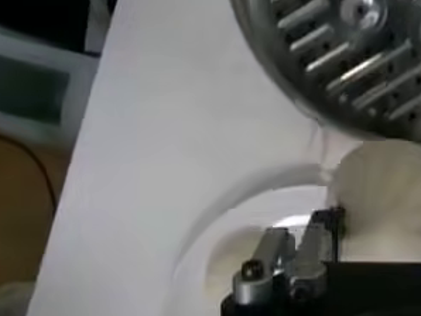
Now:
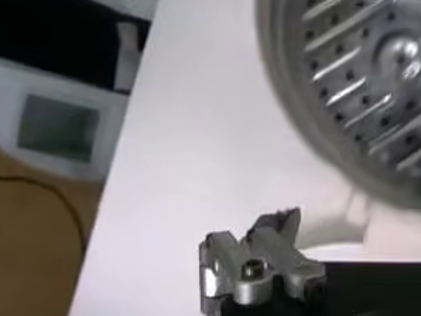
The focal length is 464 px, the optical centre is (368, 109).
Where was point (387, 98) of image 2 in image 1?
[347, 44]
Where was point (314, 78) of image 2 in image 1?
[279, 24]
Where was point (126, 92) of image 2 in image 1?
[96, 54]
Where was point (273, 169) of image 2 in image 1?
[242, 119]
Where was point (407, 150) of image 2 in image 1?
[364, 91]
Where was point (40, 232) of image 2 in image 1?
[8, 195]
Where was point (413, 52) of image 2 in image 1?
[370, 4]
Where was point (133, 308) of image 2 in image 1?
[108, 246]
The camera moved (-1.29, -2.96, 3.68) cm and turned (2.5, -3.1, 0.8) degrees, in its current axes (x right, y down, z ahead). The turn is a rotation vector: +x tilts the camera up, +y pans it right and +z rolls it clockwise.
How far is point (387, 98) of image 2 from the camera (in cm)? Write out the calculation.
In image 1: (347, 44)
Lens distortion: small
Without the rotation = (347, 44) rotated by (-2.5, 3.1, -0.8) degrees = (371, 65)
Disparity in y = 65 - 98 = -33 px
Pixels from centre = 65 - 109 = -44 px
Depth = (focal length × move down - pixels from centre × move ahead) / disparity = (464 × (-2.96) - (-44) × 3.68) / (-33) = (-1373.44 - (-161.92)) / (-33) = -1211.52 / (-33) = 36.7 cm
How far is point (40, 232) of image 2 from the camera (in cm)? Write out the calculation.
In image 1: (8, 195)
Lens distortion: too large to triangulate
Estimated depth ≈ 123.0 cm
